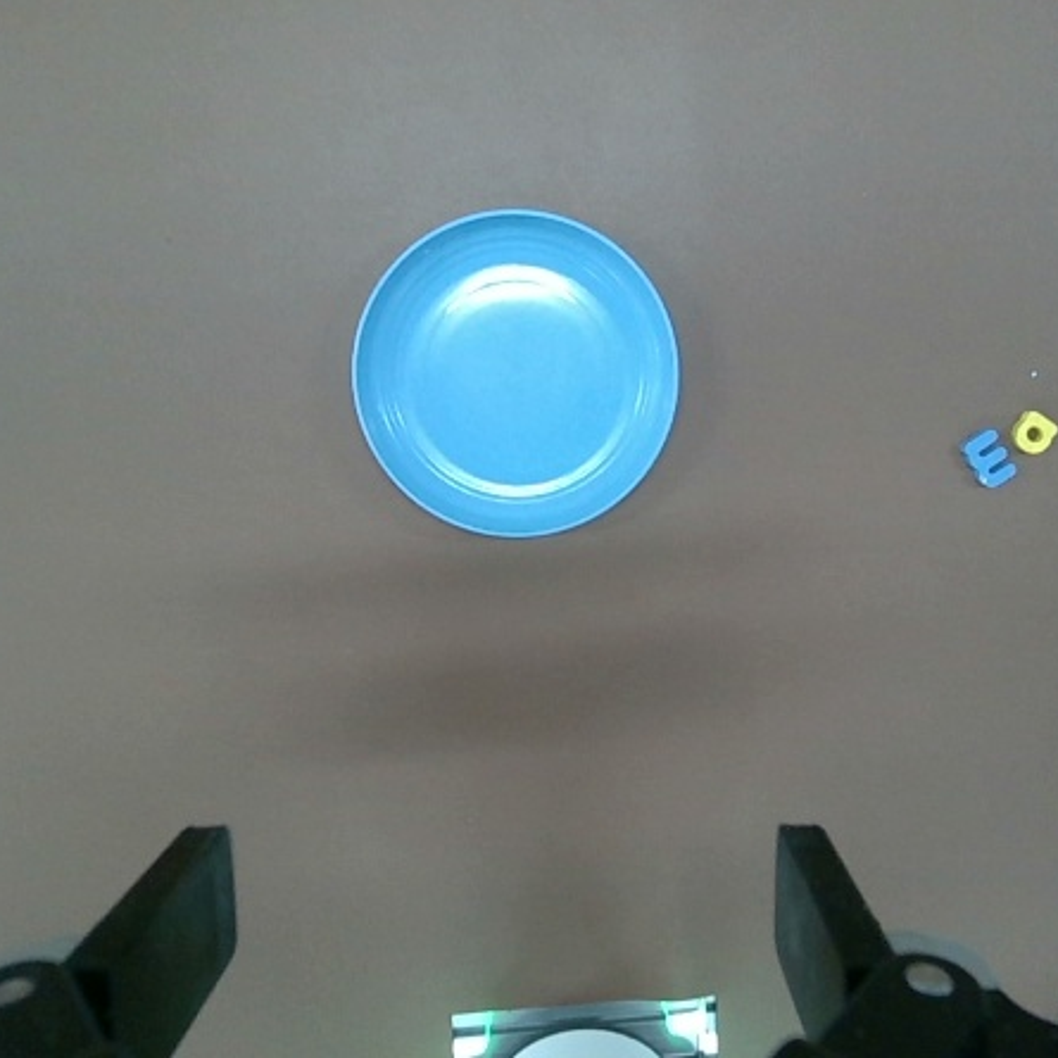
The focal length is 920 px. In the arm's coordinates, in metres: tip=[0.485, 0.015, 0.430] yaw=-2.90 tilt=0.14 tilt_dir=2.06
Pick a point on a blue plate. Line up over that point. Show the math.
Blue plate: at (514, 350)
Going straight down, the gripper lands at: (526, 448)
Gap right in the picture ~ -0.006 m
Gap up in the picture ~ 0.060 m
Picture right, in the arm's axes = (cos(yaw), sin(yaw)) = (cos(-2.90), sin(-2.90)) = (-0.971, -0.239)
Picture up, in the arm's axes = (-sin(yaw), cos(yaw)) = (0.239, -0.971)
Move = gap right * picture right + gap up * picture up = -0.006 * (-0.971, -0.239) + 0.060 * (0.239, -0.971) = (0.020, -0.057) m
Goal = tip + move = (0.485, 0.015) + (0.020, -0.057) = (0.505, -0.042) m
Length of the move = sqrt(0.020**2 + (-0.057)**2) = 0.060 m
Lined up to begin with (within 0.02 m)? 0.060 >= 0.02, so no
